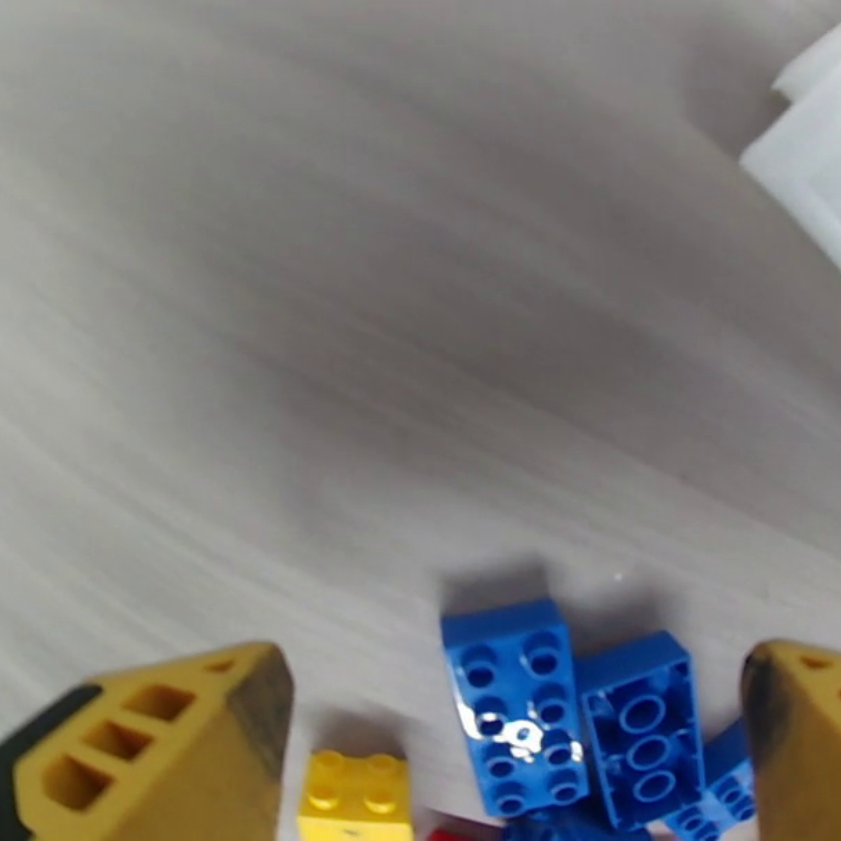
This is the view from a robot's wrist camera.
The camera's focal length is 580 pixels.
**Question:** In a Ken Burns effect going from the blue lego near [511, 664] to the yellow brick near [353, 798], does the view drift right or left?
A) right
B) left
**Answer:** B) left

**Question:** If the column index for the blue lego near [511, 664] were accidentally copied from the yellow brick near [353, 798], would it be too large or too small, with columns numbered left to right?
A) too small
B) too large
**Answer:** A) too small

